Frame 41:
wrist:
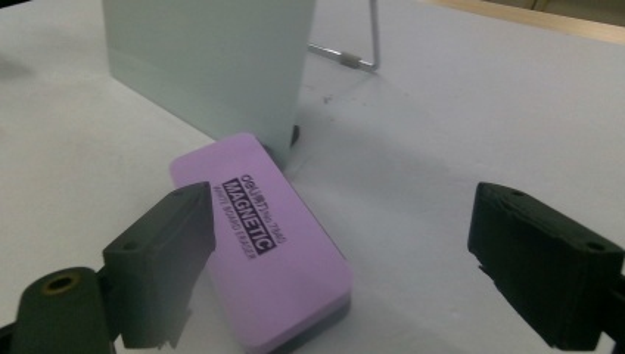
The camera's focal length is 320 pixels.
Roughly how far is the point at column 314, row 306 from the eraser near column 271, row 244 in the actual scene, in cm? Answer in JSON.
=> {"result_cm": 3.2}
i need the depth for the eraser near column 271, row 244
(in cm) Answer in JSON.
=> {"result_cm": 13.5}
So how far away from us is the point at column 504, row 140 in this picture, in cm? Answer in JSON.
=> {"result_cm": 21.4}
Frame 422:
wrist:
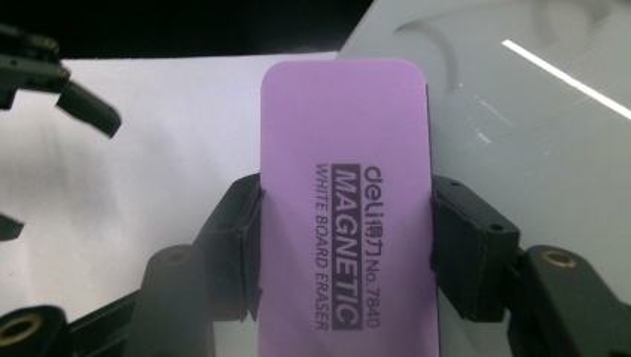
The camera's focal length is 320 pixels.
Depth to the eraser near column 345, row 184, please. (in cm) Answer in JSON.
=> {"result_cm": 8.2}
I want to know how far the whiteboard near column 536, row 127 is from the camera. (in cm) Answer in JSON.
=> {"result_cm": 9.2}
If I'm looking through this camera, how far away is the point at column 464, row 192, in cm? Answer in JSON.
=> {"result_cm": 8.2}
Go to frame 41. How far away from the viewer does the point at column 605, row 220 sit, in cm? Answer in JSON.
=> {"result_cm": 17.0}
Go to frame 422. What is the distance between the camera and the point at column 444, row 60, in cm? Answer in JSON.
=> {"result_cm": 11.2}
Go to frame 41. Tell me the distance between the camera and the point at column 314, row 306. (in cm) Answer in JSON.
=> {"result_cm": 11.8}
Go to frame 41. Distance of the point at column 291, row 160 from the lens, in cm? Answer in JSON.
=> {"result_cm": 20.8}
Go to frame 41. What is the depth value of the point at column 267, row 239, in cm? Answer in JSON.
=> {"result_cm": 13.7}
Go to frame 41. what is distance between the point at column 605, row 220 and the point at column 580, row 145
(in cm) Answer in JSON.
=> {"result_cm": 6.2}
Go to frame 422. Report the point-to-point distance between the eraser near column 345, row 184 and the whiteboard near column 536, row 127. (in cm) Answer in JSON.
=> {"result_cm": 5.9}
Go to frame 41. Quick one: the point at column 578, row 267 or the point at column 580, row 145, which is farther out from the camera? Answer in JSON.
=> {"result": "point at column 580, row 145"}
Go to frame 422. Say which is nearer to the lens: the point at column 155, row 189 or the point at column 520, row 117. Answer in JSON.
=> {"result": "point at column 520, row 117"}
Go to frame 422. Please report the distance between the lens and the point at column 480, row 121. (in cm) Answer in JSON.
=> {"result_cm": 10.3}
